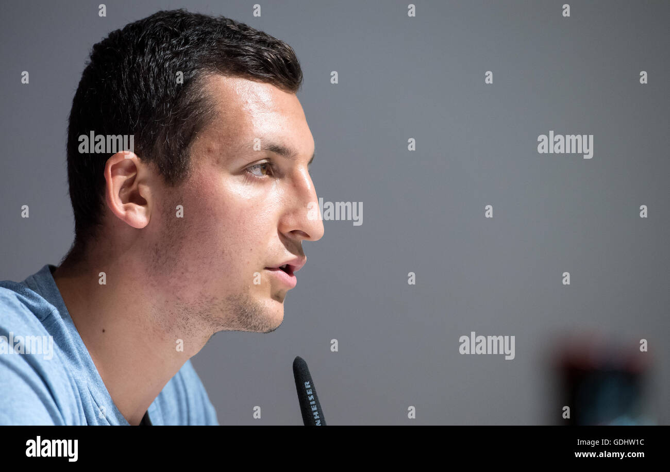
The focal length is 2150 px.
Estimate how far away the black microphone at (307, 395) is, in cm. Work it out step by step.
Edges: (295, 357), (316, 425)
Actual size across the view ≈ 5.1 cm
Size in pixels = √((316 − 295)² + (425 − 357)²) = 71 px
Depth = focal length × actual size / size in pixels = 2150 × 5.1 / 71 = 154.4 cm
